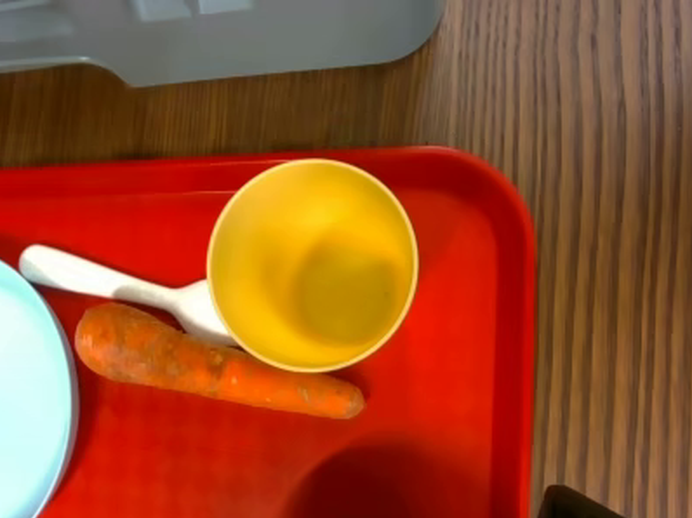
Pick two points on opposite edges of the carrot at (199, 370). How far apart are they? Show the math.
Actual size ~ 13.4 cm
Opposite edges: (77, 328), (336, 418)
Apparent size = sqrt((336 - 77)**2 + (418 - 328)**2) = 274 px
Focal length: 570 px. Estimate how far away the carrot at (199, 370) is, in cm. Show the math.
Distance from the camera = focal length * actual size / apparent size = 570 * 13.4 / 274 = 27.9 cm
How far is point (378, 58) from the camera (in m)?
0.281
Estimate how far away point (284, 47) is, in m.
0.280
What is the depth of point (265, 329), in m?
0.225
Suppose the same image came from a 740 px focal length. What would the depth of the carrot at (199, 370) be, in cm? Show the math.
Distance from the camera = focal length * actual size / apparent size = 740 * 13.4 / 274 = 36.2 cm
